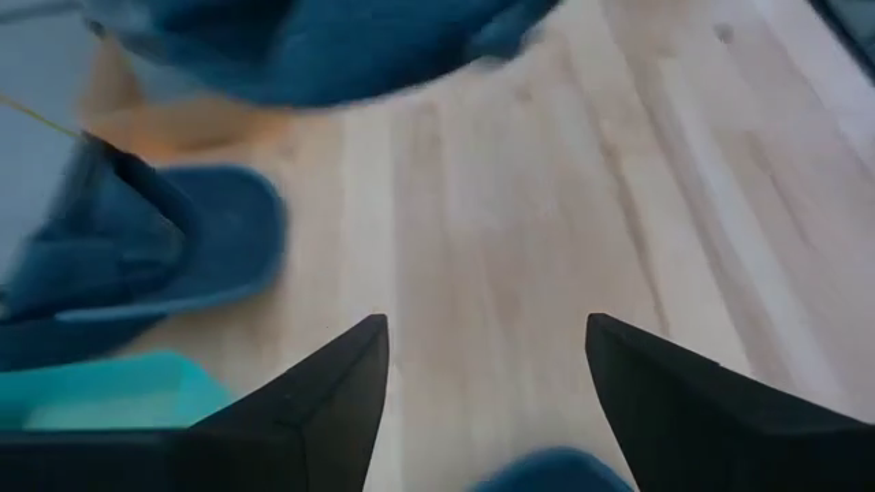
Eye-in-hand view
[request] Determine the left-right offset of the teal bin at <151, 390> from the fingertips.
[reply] The left/right displacement of the teal bin at <151, 390> relative to the tool tip is 23 cm to the left.
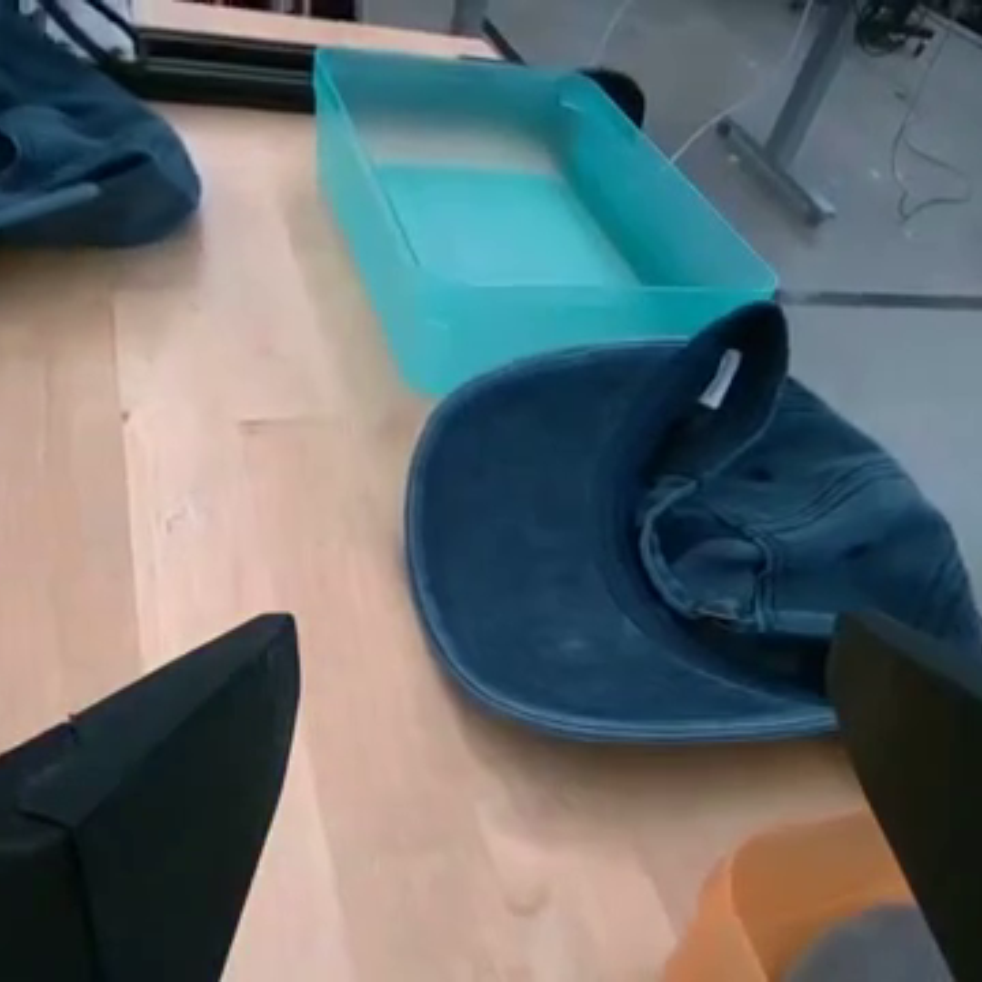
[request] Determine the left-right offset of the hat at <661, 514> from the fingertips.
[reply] The left/right displacement of the hat at <661, 514> relative to the tool tip is 7 cm to the right.
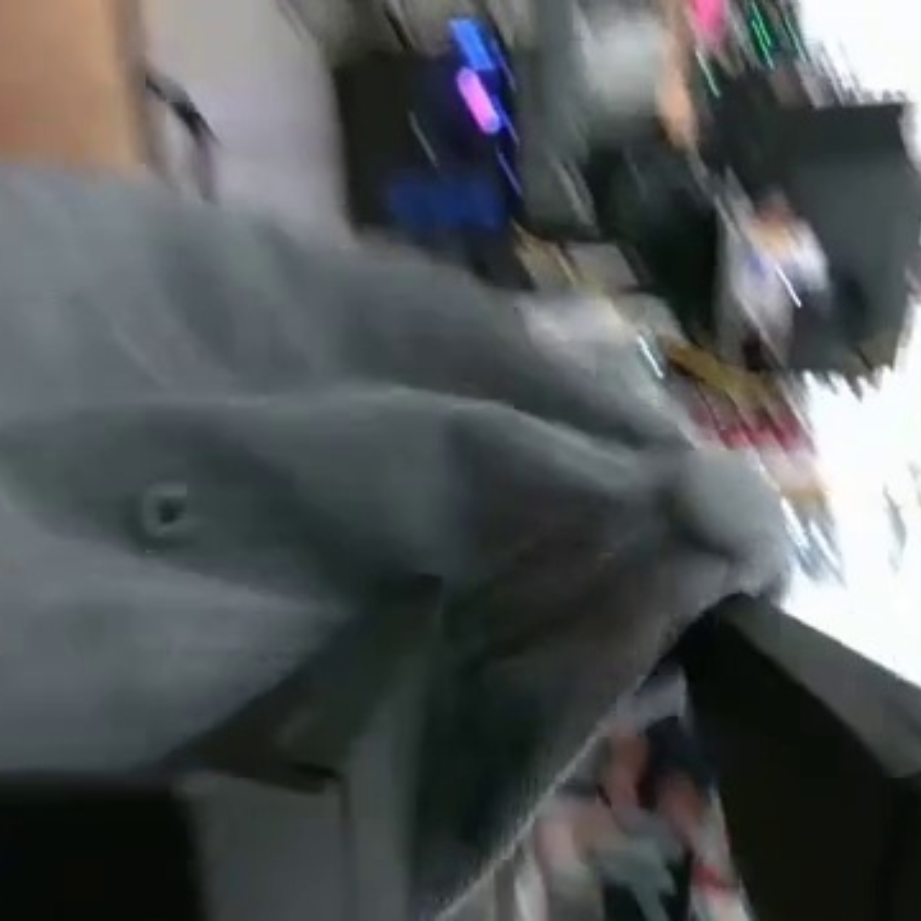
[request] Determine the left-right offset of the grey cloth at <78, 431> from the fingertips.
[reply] The left/right displacement of the grey cloth at <78, 431> relative to the tool tip is 6 cm to the left.
